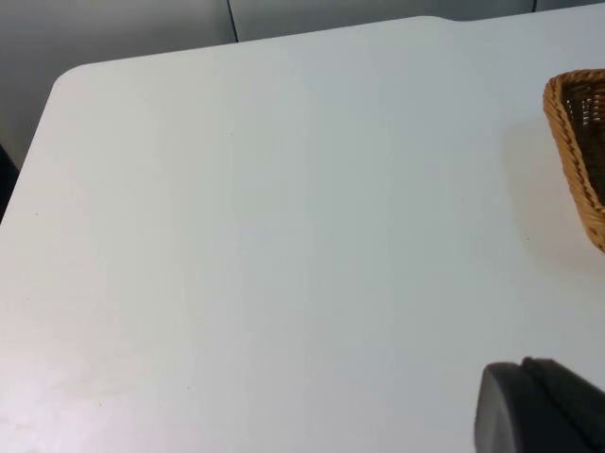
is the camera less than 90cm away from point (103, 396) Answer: Yes.
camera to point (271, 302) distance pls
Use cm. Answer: Maybe 48.0cm.
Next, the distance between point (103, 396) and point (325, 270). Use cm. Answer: Close to 20.0cm.
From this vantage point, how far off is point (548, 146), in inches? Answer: Somewhere near 22.0in.
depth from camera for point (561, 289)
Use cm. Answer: About 45.2cm.
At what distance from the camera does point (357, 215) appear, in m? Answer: I'd estimate 0.532m.
